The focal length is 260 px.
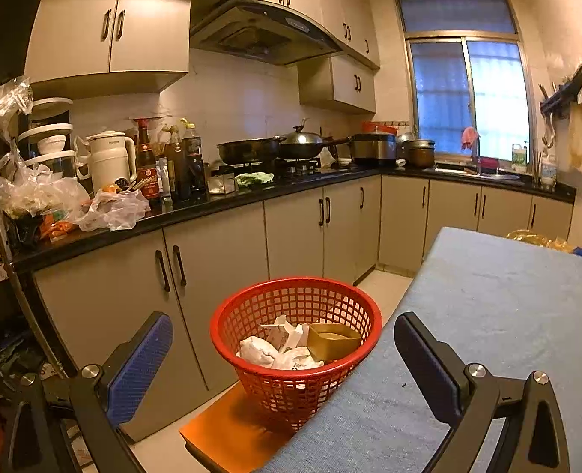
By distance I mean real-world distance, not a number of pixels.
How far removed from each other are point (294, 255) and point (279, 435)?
86.2 centimetres

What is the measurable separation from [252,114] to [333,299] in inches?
55.56

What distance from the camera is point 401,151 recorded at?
1.946 m

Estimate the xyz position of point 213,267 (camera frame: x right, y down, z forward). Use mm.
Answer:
(-246, 99, 816)

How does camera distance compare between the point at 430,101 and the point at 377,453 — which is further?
the point at 430,101

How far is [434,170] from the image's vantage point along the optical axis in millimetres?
1666

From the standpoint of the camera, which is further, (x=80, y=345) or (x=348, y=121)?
(x=348, y=121)

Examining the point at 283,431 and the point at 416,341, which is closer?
the point at 416,341

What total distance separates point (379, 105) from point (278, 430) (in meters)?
2.463

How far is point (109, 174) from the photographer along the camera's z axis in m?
0.700

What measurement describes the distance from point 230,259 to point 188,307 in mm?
213

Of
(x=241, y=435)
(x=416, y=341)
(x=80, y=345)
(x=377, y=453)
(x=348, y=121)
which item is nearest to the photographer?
(x=416, y=341)

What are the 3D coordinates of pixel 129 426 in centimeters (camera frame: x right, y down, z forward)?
(-55.3, 66.0, 60.2)

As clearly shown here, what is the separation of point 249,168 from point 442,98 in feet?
6.313

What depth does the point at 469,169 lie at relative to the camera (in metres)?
1.677

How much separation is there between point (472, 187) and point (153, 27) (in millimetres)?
1856

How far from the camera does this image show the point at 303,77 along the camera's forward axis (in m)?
1.679

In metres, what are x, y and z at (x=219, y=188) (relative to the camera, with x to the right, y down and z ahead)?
(-0.245, -0.164, 0.868)

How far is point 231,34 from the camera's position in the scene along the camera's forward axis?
993mm

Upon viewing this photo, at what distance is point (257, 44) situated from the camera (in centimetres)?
115.3

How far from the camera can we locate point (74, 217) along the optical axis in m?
0.513

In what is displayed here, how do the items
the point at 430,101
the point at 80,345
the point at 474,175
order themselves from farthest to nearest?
the point at 430,101 > the point at 474,175 > the point at 80,345

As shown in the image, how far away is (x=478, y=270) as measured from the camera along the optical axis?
1.283 feet
